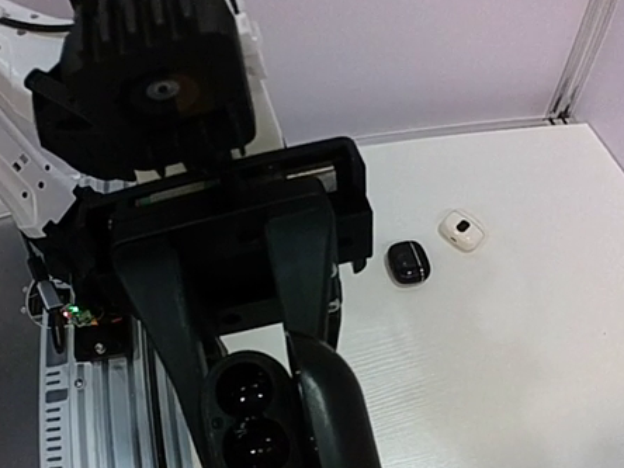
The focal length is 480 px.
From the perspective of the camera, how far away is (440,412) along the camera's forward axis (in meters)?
0.454

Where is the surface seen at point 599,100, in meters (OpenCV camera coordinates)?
(0.486, -0.232, 0.693)

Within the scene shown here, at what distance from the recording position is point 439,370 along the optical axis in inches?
18.98

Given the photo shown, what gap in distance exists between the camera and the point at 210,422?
0.358 feet

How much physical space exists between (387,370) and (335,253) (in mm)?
375

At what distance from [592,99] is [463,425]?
0.598m

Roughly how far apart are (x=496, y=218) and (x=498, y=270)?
82mm

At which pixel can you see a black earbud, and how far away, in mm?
(406, 263), 543 mm

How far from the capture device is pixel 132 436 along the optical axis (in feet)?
1.424

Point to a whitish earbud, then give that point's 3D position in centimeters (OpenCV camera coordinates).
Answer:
[461, 229], at (18.6, -0.7, 57.7)

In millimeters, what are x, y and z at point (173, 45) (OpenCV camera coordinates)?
(-26, -36, 84)

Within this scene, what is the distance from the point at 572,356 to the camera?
48.7 cm

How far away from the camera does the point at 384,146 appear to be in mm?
680

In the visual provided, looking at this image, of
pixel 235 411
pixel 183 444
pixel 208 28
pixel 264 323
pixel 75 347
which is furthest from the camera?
pixel 75 347

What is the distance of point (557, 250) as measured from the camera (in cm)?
57.5

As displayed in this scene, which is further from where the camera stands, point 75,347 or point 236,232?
point 75,347

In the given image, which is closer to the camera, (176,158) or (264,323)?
(176,158)

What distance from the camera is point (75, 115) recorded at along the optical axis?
9.05 inches

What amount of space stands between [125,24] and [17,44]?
0.728 feet
